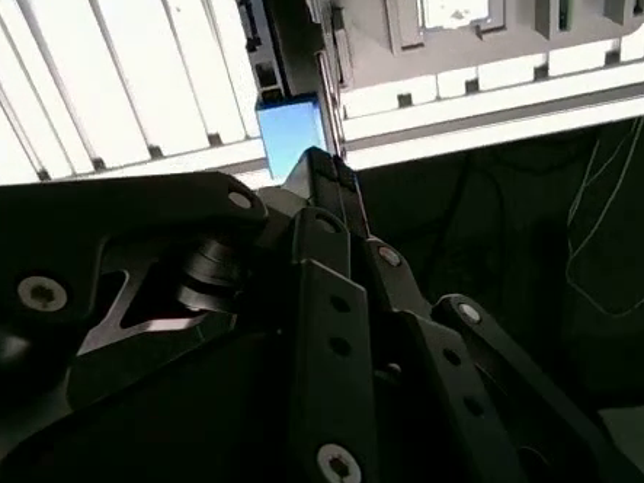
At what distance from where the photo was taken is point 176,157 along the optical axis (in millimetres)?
367

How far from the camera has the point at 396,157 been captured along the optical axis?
369mm

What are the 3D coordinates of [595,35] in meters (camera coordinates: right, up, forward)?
(0.150, 0.113, 0.322)

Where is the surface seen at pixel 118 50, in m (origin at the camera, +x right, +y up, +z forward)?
(-0.118, 0.111, 0.324)

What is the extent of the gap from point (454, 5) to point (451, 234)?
1.14m

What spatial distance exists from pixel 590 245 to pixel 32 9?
1421 millimetres

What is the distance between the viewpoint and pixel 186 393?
7.4 cm

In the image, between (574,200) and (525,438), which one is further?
(574,200)

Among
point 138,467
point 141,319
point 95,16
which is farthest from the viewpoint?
point 95,16

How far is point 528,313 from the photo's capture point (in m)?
1.56

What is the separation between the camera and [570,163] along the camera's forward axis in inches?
52.23

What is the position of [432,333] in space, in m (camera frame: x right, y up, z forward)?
(0.019, -0.016, 0.101)

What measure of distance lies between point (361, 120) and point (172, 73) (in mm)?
117

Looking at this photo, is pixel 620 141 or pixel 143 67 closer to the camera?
pixel 143 67

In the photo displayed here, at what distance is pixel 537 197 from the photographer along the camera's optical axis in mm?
1368

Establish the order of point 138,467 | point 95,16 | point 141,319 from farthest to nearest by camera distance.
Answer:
point 95,16, point 141,319, point 138,467

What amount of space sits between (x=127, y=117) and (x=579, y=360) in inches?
63.93

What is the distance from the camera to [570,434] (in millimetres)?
102

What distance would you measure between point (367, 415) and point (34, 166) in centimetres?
35.8

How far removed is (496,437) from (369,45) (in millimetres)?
273

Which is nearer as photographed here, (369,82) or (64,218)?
(64,218)

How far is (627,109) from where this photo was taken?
13.91 inches

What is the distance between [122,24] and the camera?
1.037ft
